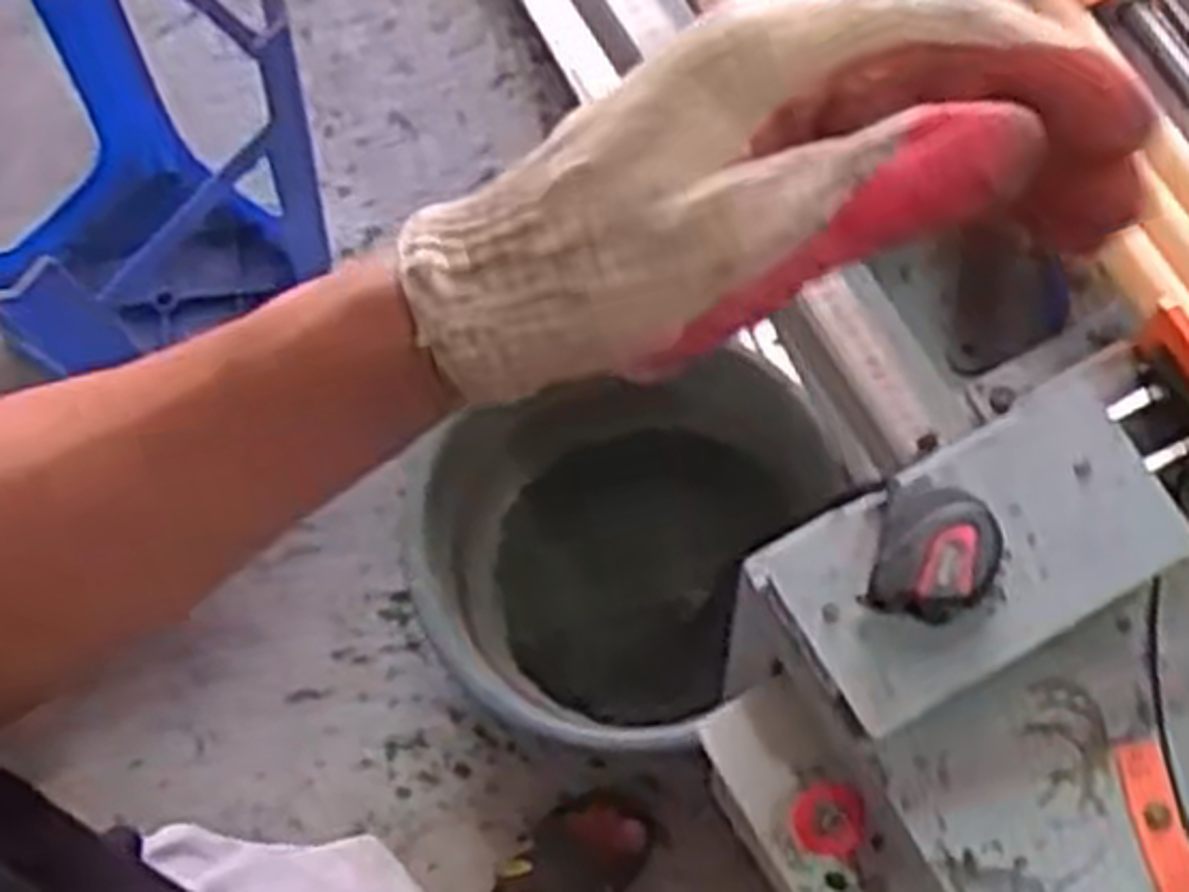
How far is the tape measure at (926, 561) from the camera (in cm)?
81.3
